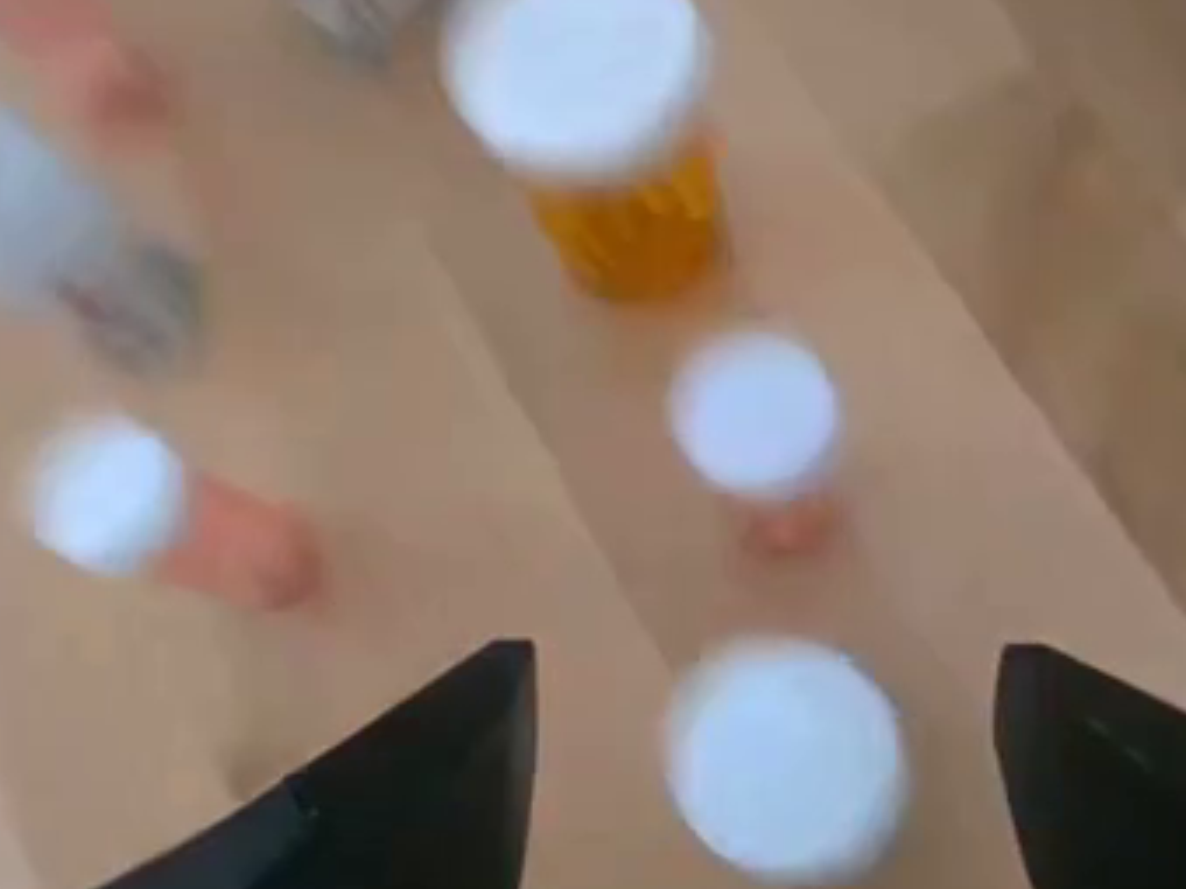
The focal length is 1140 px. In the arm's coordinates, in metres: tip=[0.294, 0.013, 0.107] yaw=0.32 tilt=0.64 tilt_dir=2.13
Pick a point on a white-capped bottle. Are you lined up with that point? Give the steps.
White-capped bottle: at (785, 761)
Where the gripper would land if it went straight down: (806, 736)
Gap right in the image ≈ -0.003 m
Gap up in the image ≈ -0.003 m
Image right, in the arm's axes = (cos(yaw), sin(yaw)) = (cos(0.32), sin(0.32)) = (0.949, 0.315)
Image up, in the arm's axes = (-sin(yaw), cos(yaw)) = (-0.315, 0.949)
Move = gap right · image right + gap up · image up = -0.003 · (0.949, 0.315) + (-0.003) · (-0.315, 0.949) = (-0.002, -0.004) m
New position = tip + move = (0.294, 0.013) + (-0.002, -0.004) = (0.292, 0.009) m
Distance to move = √((-0.002)² + (-0.004)²) = 0.004 m
Lined up (within 0.02 m)? 0.004 < 0.02, so yes
